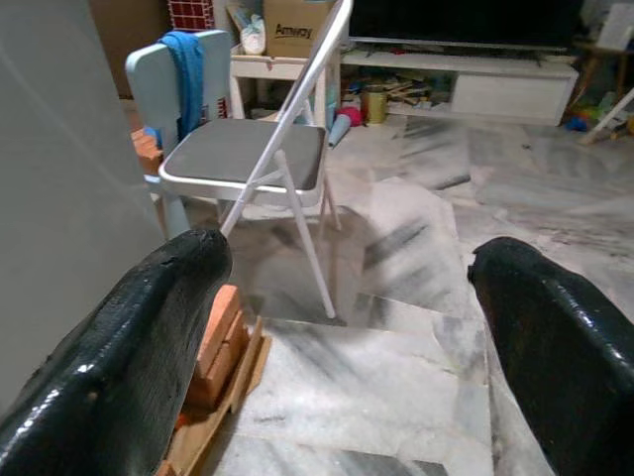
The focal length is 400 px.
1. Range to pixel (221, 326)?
846 mm
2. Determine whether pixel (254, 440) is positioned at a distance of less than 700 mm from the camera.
No
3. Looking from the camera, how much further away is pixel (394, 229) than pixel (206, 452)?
586 mm
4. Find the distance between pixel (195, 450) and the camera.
802 mm
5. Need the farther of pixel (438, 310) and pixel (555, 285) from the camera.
Pixel (438, 310)
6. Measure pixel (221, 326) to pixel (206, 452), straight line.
253 mm
